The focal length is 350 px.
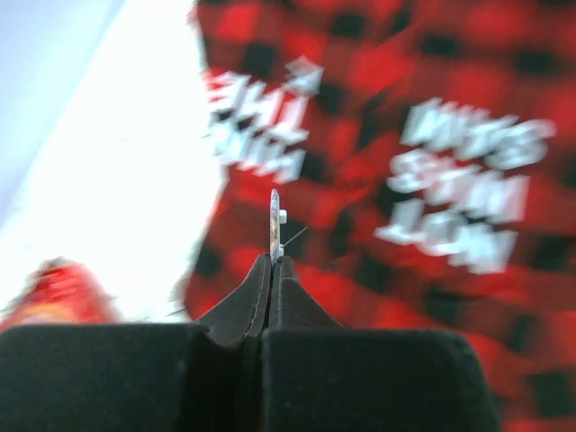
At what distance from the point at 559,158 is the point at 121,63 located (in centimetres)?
44.5

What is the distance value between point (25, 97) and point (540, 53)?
1.576ft

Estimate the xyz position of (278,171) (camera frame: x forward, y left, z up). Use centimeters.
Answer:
(30.9, 1.0, 4.3)

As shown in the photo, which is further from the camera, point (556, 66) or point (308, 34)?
point (308, 34)

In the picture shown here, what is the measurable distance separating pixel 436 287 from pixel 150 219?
0.289 m

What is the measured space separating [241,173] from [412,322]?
196mm

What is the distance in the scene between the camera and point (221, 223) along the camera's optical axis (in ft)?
1.079

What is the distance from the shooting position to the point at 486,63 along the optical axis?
0.301 meters

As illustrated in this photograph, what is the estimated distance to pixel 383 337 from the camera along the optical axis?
3.3cm

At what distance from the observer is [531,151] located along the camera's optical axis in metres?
0.291

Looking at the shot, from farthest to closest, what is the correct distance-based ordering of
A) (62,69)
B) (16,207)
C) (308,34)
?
(16,207) → (62,69) → (308,34)

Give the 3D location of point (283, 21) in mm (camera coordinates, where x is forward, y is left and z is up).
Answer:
(334, 6, 190)

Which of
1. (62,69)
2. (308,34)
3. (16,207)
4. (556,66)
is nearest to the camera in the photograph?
(556,66)

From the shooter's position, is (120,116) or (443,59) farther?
(120,116)

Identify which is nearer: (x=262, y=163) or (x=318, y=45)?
(x=262, y=163)

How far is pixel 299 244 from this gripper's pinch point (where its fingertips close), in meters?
0.162

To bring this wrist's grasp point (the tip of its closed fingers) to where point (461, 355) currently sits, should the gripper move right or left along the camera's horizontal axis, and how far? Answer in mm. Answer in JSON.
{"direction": "right", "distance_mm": 22}

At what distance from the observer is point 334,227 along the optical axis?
0.309m

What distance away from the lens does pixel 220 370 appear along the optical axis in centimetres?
4.7

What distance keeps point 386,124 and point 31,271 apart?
42.0cm

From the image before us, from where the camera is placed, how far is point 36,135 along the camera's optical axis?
1.248 ft

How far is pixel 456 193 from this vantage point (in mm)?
310

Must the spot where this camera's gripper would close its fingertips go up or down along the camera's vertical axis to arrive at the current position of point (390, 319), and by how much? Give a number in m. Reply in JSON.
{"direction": "down", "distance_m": 0.068}

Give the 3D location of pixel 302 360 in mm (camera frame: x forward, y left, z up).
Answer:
(32, -1, -13)

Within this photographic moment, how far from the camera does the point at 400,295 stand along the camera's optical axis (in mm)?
308

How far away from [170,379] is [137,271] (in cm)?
37.5

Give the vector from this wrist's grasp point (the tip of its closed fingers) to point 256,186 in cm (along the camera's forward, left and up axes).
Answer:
(15.8, 2.3, 4.8)
